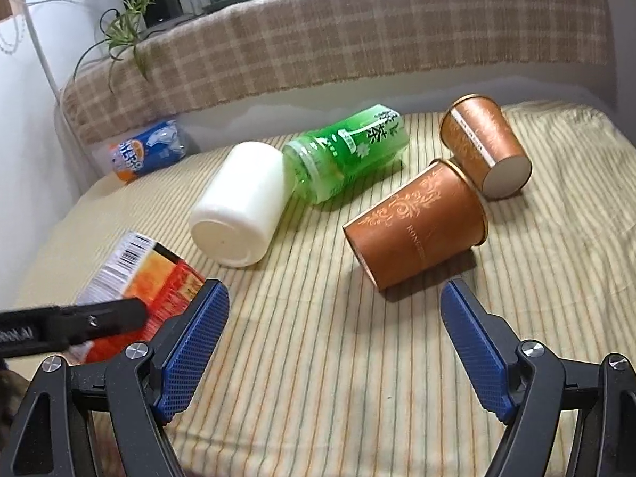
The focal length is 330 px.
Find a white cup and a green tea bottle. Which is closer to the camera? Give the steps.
White cup: pixel (233, 220), depth ≈ 23.4 cm
Green tea bottle: pixel (331, 157), depth ≈ 28.6 cm
Depths: 23.4 < 28.6
Answer: white cup
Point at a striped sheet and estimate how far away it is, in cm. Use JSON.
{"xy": [334, 402], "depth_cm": 16.8}
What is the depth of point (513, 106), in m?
0.38
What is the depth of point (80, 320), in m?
0.10
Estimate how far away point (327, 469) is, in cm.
13.3
